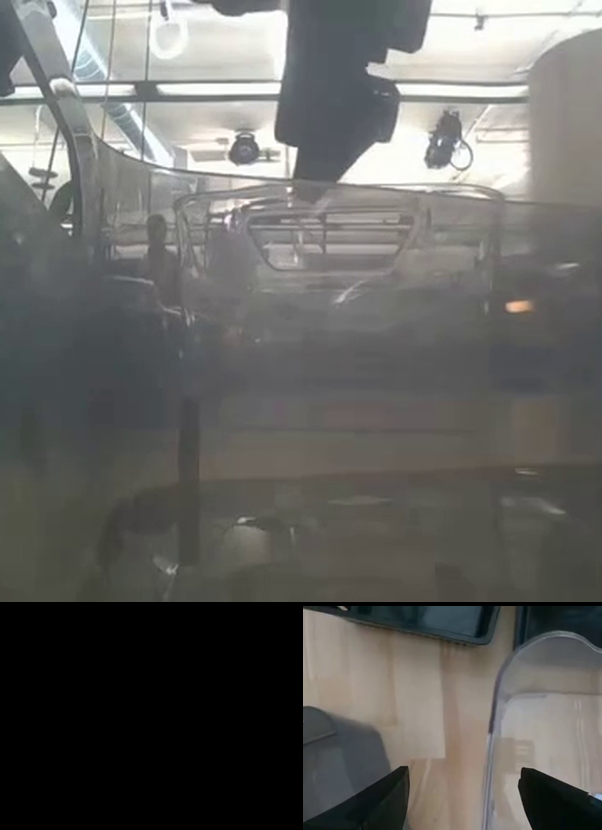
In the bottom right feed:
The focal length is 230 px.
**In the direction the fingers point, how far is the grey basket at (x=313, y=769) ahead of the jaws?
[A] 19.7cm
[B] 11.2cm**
[B] 11.2cm

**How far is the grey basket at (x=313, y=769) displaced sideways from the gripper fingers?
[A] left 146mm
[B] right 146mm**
[A] left 146mm

